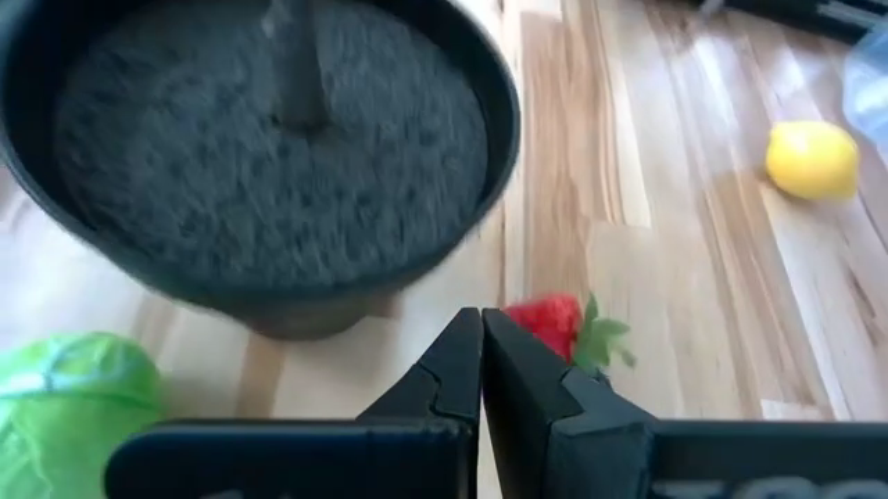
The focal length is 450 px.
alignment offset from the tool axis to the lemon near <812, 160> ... Right: 21.3 centimetres, up: 1.7 centimetres
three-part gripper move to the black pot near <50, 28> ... Left: 10.9 centimetres, up: 7.0 centimetres, forward: 2.6 centimetres
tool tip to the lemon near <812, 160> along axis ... 18.0 centimetres
